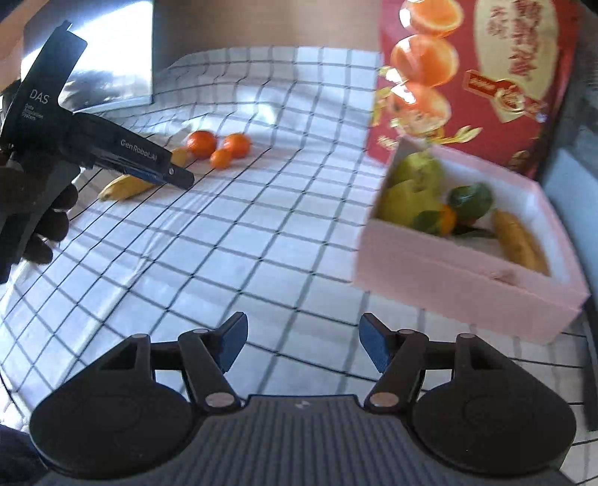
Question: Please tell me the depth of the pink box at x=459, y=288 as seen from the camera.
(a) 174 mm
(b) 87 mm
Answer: a

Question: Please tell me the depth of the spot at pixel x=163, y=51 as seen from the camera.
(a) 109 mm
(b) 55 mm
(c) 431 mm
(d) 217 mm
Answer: c

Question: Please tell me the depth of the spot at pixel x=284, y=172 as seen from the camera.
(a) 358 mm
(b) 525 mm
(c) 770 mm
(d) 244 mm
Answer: a

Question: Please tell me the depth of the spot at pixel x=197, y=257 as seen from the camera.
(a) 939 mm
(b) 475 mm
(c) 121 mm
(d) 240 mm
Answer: d

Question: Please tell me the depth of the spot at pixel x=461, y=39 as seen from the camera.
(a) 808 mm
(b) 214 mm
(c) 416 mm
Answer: b

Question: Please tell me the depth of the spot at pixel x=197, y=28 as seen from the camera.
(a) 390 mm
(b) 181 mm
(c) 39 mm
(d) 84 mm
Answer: a

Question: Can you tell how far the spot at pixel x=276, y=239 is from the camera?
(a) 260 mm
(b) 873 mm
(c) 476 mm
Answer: a

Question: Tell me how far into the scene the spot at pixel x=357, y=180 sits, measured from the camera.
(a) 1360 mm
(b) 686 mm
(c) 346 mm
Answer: c

